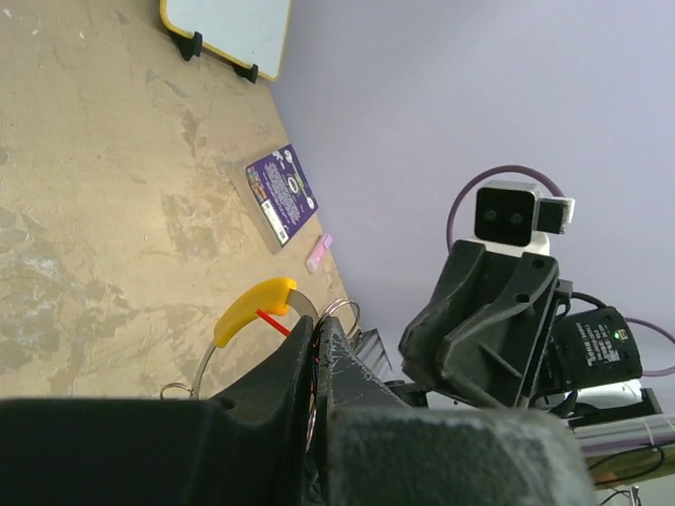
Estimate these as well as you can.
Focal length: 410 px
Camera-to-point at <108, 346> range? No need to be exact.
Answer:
13 inches
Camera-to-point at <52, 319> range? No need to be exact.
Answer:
12 inches
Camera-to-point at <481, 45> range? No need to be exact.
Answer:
28 inches
